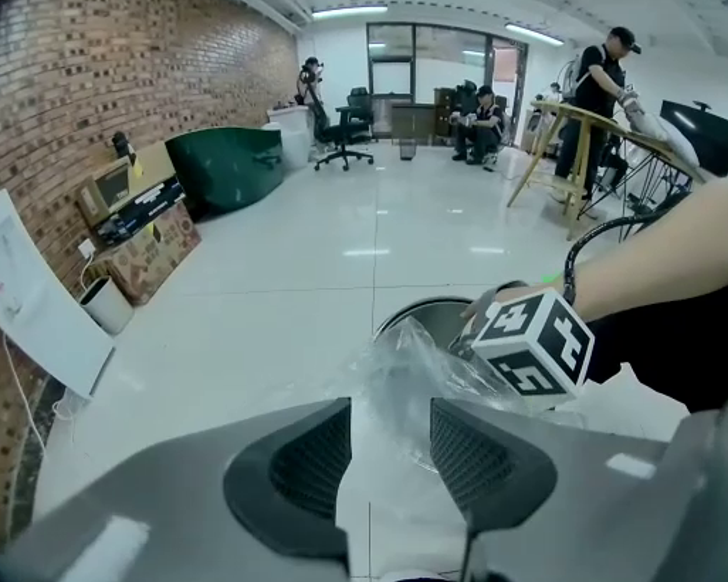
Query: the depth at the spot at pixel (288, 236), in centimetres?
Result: Close to 116.2 cm.
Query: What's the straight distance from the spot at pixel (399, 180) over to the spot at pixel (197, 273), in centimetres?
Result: Somewhere around 163.7 cm.
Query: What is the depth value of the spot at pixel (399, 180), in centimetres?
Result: Close to 174.6 cm.
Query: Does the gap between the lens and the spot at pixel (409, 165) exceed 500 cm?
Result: no
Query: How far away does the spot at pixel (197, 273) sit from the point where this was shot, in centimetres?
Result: It's 101.9 cm away.
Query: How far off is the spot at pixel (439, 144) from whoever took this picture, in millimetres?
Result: Its depth is about 3302 mm.
